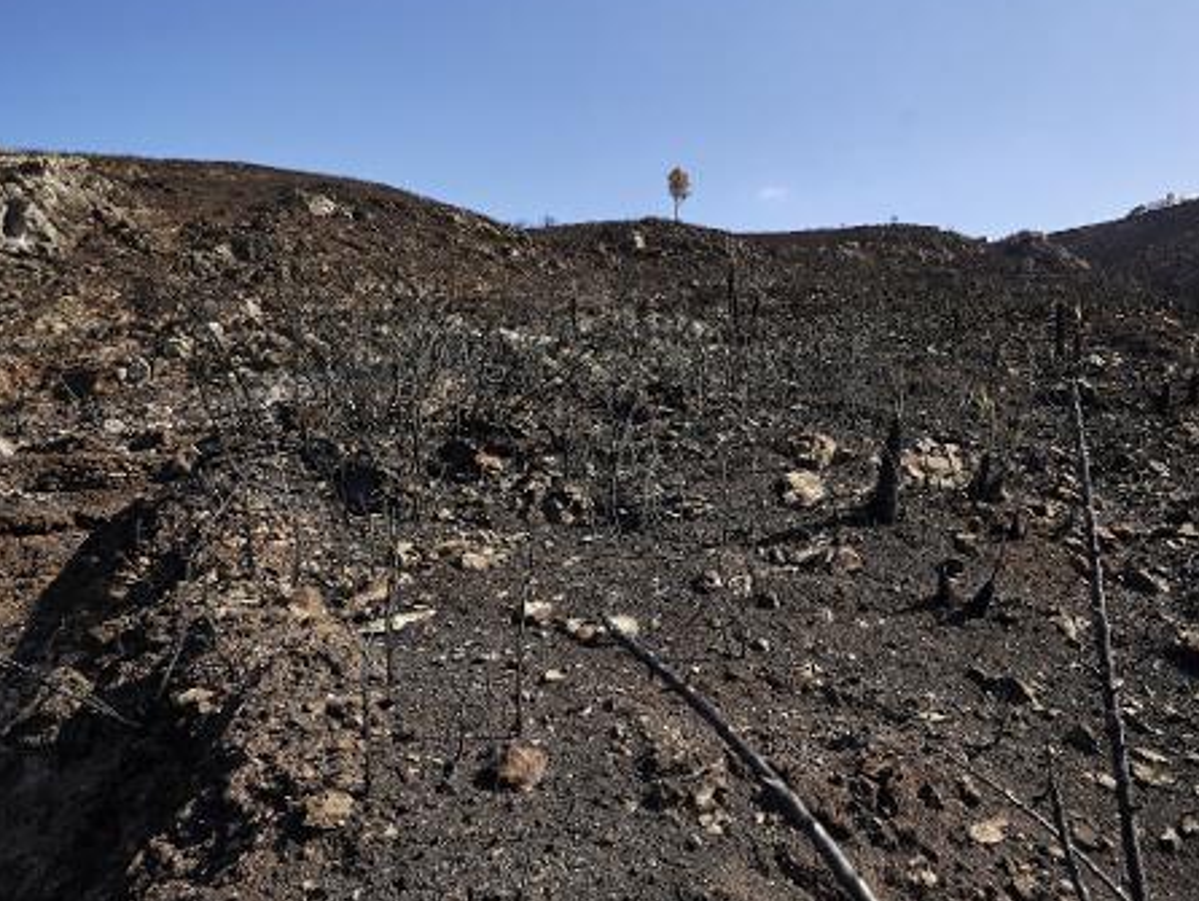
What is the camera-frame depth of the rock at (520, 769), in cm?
340.8
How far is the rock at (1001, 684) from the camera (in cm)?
477.0
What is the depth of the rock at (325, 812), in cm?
308.4
